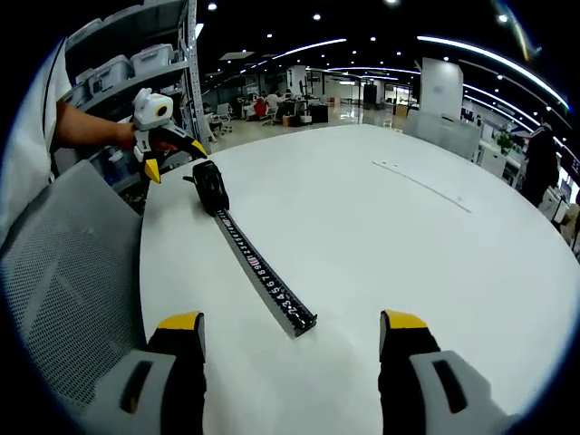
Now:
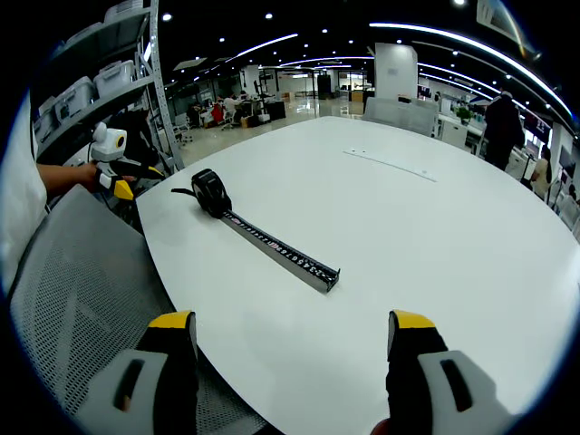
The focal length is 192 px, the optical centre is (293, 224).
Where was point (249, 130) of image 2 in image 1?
[289, 129]
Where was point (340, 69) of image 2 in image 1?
[387, 81]
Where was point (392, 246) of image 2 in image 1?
[402, 291]
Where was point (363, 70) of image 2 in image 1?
[410, 85]
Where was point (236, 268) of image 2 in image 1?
[208, 278]
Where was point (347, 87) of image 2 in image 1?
[392, 100]
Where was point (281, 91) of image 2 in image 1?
[326, 96]
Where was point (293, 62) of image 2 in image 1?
[340, 67]
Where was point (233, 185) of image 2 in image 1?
[242, 181]
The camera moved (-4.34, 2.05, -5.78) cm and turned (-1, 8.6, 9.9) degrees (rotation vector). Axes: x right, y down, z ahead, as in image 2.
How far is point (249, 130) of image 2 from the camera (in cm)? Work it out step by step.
In image 1: (289, 129)
Lens distortion: too large to triangulate
Depth by eye ≈ 374.7 cm
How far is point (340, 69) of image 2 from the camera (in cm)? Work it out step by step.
In image 1: (387, 81)
Lens distortion: too large to triangulate
Depth by eye ≈ 464.4 cm
